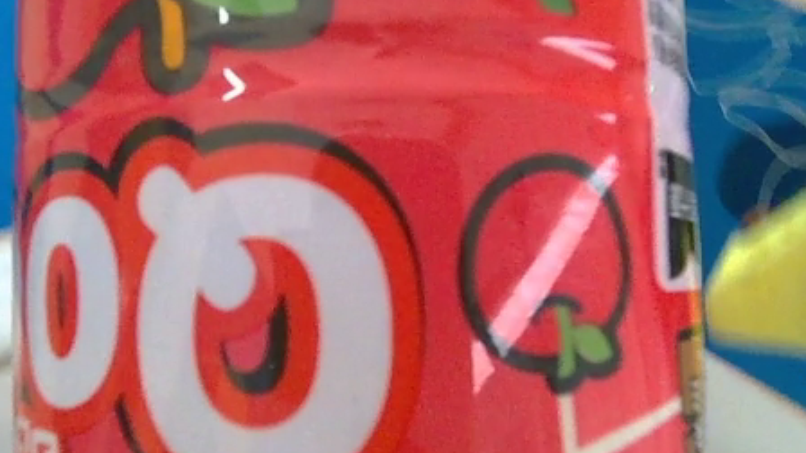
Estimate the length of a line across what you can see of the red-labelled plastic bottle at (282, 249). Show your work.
Physical span ≈ 7.0 cm
Opposite edges: (18, 249), (695, 249)
Apparent span = 695 − 18 = 677 px
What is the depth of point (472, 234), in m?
0.061
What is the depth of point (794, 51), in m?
0.586
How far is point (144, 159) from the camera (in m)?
0.062
